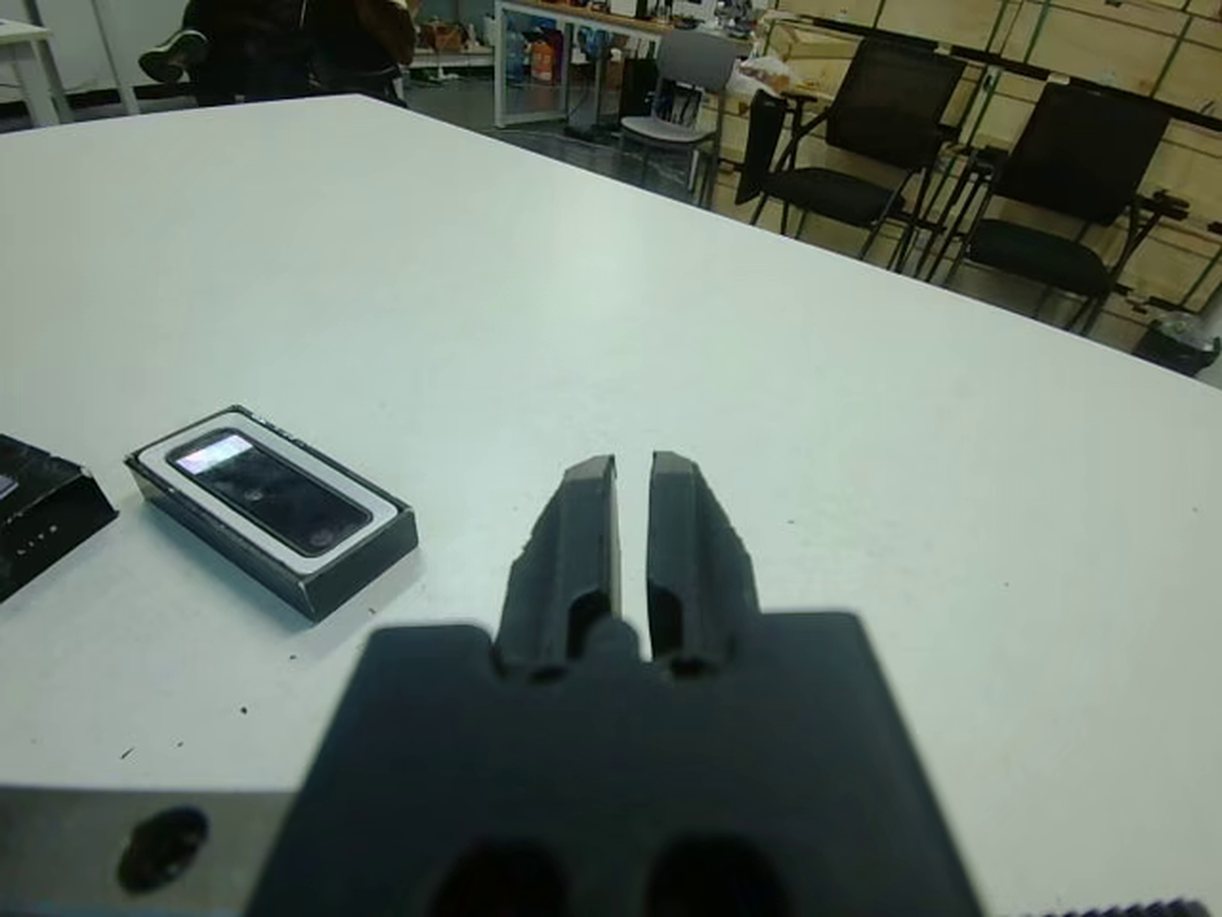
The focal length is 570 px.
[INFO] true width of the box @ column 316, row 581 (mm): 53
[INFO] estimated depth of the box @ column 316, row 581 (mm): 194
